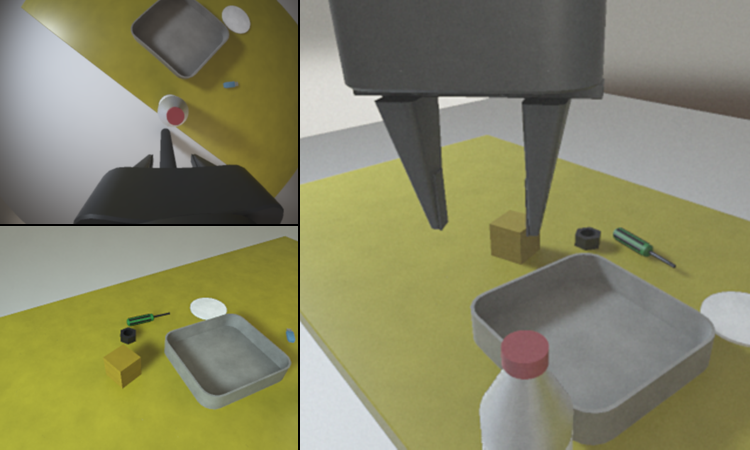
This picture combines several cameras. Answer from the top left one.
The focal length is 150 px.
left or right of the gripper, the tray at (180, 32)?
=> Right, I think.
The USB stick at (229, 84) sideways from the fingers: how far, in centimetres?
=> About 18.8 centimetres to the right.
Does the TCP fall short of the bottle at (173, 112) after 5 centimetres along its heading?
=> yes
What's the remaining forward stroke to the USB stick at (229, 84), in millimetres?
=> 267 millimetres or so.
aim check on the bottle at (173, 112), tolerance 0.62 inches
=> no
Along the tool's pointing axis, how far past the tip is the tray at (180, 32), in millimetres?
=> That'd be 270 millimetres.
